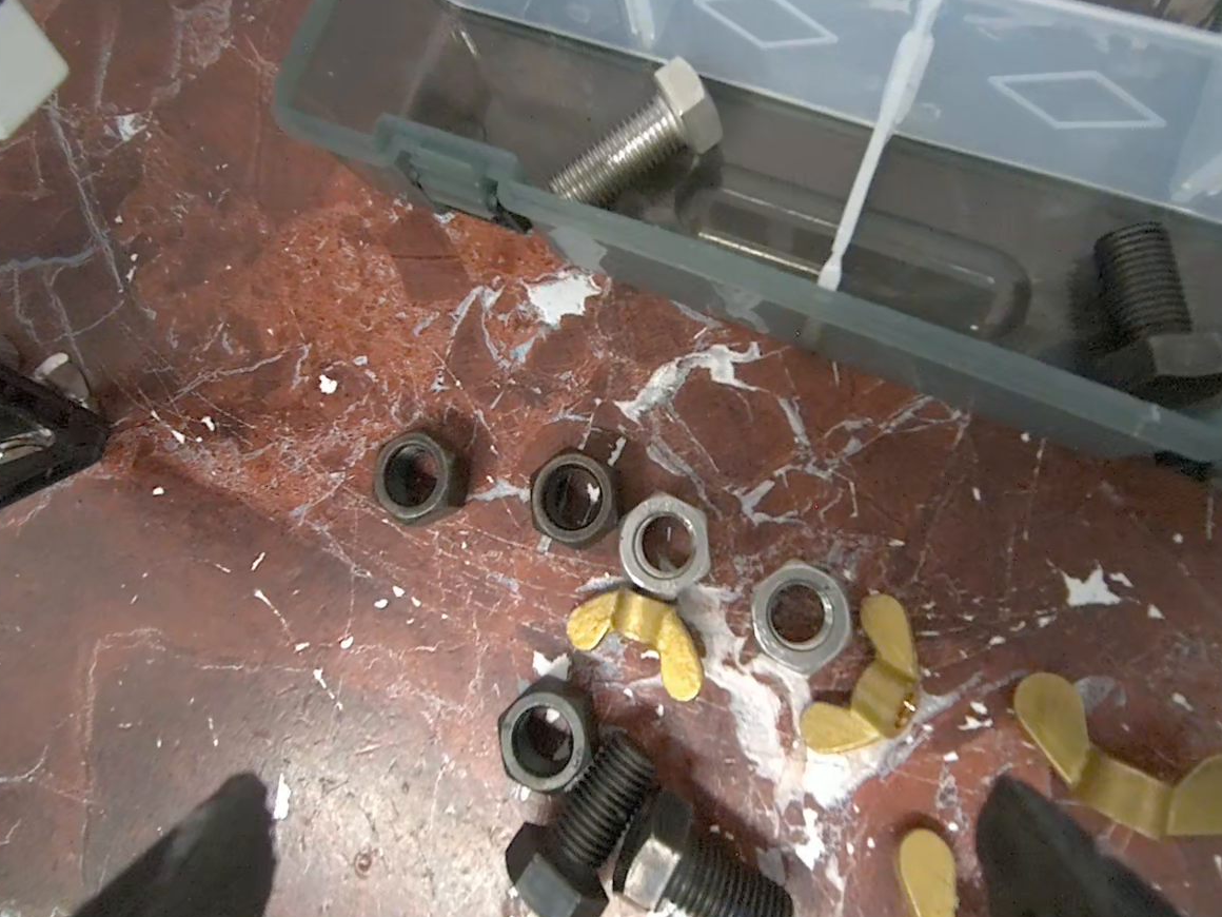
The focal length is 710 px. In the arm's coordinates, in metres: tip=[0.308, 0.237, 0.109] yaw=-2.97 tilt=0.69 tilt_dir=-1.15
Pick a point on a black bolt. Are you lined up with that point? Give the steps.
Black bolt: pixel (1147, 305)
Going straight down, the gripper lands at: (676, 693)
Error right in the picture ~ 0.113 m
Error up in the picture ~ 0.085 m
Picture right, in the arm's axes = (cos(yaw), sin(yaw)) = (cos(-2.97), sin(-2.97)) = (-0.985, -0.171)
Picture up, in the arm's axes = (-sin(yaw), cos(yaw)) = (0.171, -0.985)
Move = error right * picture right + error up * picture up = 0.113 * (-0.985, -0.171) + 0.085 * (0.171, -0.985) = (-0.097, -0.103) m
New position = tip + move = (0.308, 0.237) + (-0.097, -0.103) = (0.211, 0.134) m
Distance to move = sqrt((-0.097)**2 + (-0.103)**2) = 0.141 m
Lined up (within 0.02 m)? 0.141 >= 0.02, so no
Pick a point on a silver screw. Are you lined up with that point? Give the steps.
Silver screw: pixel (632, 135)
Going straight down, the gripper lands at: (676, 693)
Error right in the picture ~ -0.008 m
Error up in the picture ~ 0.138 m
Picture right, in the arm's axes = (cos(yaw), sin(yaw)) = (cos(-2.97), sin(-2.97)) = (-0.985, -0.171)
Picture up, in the arm's axes = (-sin(yaw), cos(yaw)) = (0.171, -0.985)
Move = error right * picture right + error up * picture up = -0.008 * (-0.985, -0.171) + 0.138 * (0.171, -0.985) = (0.031, -0.135) m
New position = tip + move = (0.308, 0.237) + (0.031, -0.135) = (0.339, 0.102) m
Distance to move = sqrt(0.031**2 + (-0.135)**2) = 0.139 m
Lined up (within 0.02 m)? 0.139 >= 0.02, so no
